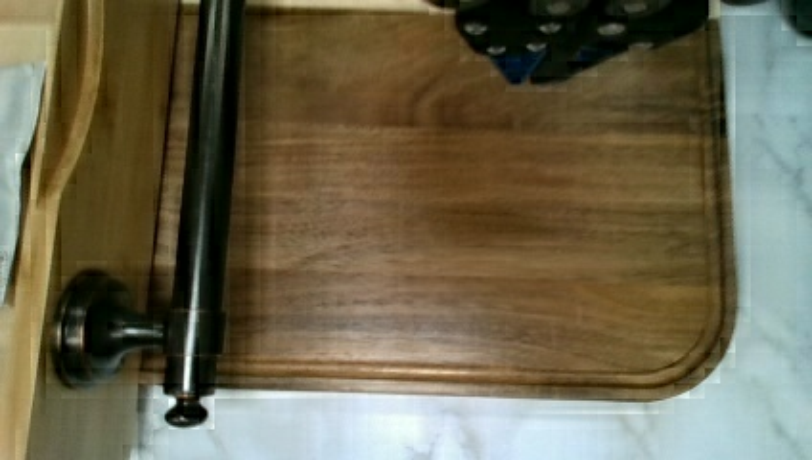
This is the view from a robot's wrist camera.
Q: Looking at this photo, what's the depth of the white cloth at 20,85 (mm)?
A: 313
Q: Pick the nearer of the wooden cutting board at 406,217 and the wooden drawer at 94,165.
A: wooden drawer
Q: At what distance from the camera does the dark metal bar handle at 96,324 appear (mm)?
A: 241
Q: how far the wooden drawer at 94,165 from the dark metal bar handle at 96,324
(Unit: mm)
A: 71
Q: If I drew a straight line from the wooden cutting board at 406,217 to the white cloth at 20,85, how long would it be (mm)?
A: 217
